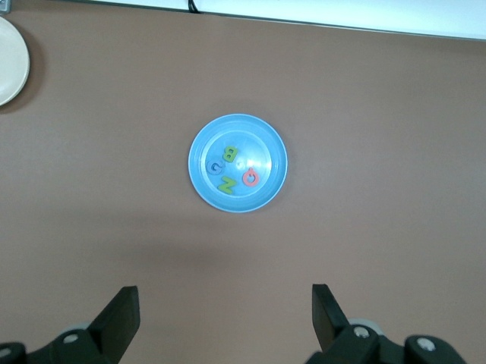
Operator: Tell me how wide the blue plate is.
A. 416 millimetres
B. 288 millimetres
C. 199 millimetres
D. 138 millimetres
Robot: C
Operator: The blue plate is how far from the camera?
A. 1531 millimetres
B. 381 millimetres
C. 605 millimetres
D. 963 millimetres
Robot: C
